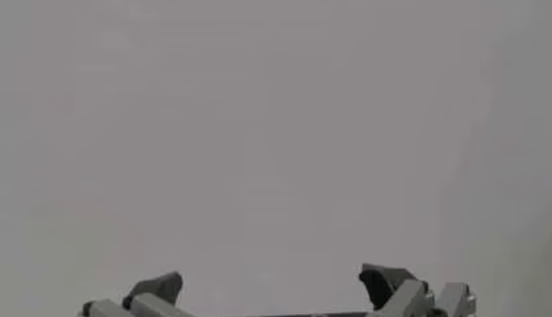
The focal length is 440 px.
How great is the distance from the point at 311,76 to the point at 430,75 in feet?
0.436

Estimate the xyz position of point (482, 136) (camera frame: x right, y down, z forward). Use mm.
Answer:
(231, -24, 508)

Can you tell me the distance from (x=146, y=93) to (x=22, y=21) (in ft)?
0.494

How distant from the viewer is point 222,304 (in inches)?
19.40

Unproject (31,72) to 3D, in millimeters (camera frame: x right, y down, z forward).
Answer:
(-262, -92, 456)

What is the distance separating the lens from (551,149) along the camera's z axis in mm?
507

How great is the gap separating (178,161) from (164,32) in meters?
0.138

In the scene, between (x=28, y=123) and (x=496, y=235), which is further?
(x=496, y=235)

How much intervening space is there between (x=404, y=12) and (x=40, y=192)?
1.454ft

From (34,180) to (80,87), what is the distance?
114 mm

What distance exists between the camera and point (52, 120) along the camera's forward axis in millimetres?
460

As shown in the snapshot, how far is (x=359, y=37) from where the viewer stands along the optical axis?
1.621 feet

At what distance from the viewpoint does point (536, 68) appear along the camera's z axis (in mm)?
502

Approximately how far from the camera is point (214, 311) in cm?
49.1

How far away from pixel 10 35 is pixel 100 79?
0.348 feet

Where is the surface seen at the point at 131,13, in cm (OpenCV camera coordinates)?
(-15.4, -15.3, 46.2)

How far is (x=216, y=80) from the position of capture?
1.561 ft

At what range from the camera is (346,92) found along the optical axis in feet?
1.646

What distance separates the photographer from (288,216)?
20.05 inches
